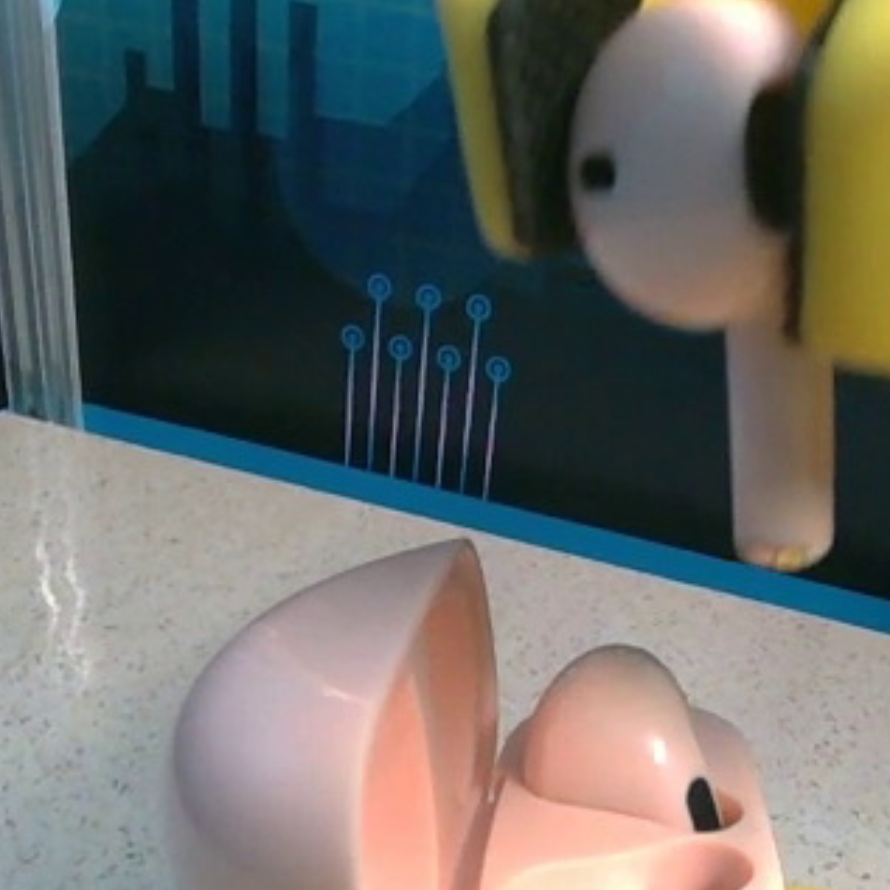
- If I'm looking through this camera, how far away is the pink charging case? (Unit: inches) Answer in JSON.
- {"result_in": 2}
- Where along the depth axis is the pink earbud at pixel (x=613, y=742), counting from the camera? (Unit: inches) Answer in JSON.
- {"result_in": 3}
